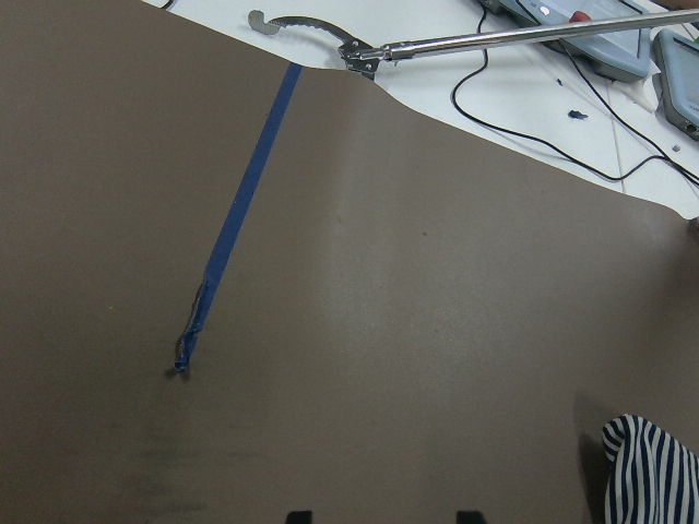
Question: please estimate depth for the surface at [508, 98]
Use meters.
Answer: 0.64 meters

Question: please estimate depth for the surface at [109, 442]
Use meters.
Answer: 0.23 meters

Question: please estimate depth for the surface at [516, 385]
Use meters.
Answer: 0.31 meters

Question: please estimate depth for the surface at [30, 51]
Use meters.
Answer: 0.32 meters

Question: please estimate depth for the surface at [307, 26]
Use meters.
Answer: 0.57 meters

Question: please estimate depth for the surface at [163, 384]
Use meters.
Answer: 0.25 meters

